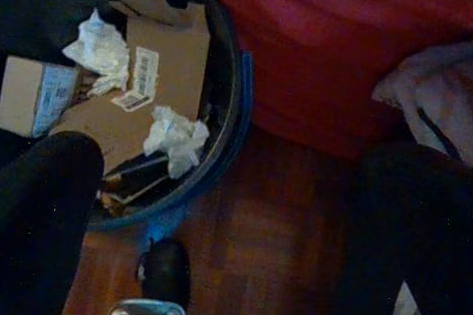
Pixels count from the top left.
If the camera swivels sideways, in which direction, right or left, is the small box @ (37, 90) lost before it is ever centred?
Right
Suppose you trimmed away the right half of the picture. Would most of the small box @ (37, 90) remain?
Yes
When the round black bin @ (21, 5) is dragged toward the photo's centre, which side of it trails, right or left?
Left
